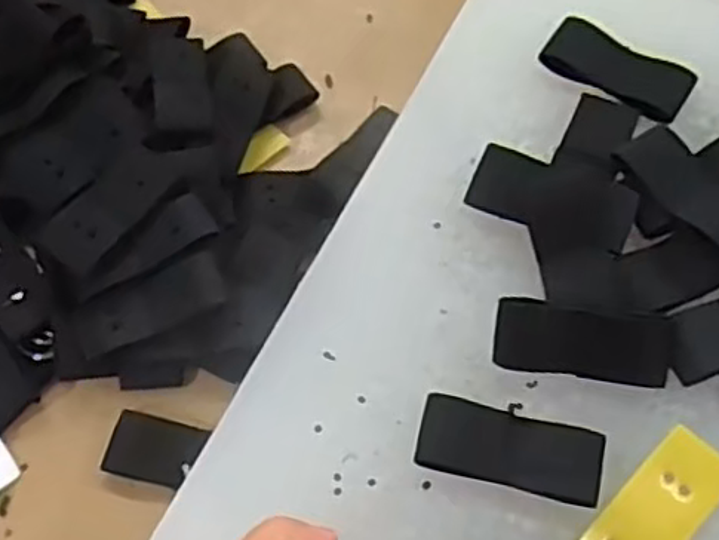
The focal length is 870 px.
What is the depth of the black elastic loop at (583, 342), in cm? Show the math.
Edge pixels: (494, 330), (670, 353)
Physical size ≈ 6.3 cm
Size in pixels = √((670 - 494)² + (353 - 330)²) = 177 px
Depth = focal length × physical size / size in pixels = 870 × 6.3 / 177 = 31.0 cm
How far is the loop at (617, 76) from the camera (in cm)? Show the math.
Edge pixels: (549, 38), (684, 101)
Physical size ≈ 6.3 cm
Size in pixels = √((684 - 549)² + (101 - 38)²) = 149 px
Depth = focal length × physical size / size in pixels = 870 × 6.3 / 149 = 36.8 cm
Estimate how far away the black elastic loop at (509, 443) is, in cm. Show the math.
Edge pixels: (419, 427), (601, 472)
Physical size ≈ 6.4 cm
Size in pixels = √((601 - 419)² + (472 - 427)²) = 187 px
Depth = focal length × physical size / size in pixels = 870 × 6.4 / 187 = 29.8 cm
